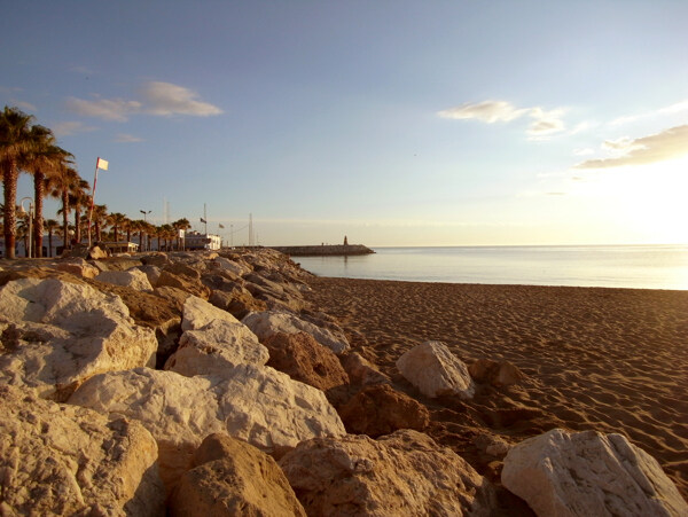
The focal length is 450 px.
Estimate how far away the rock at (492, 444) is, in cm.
372.3
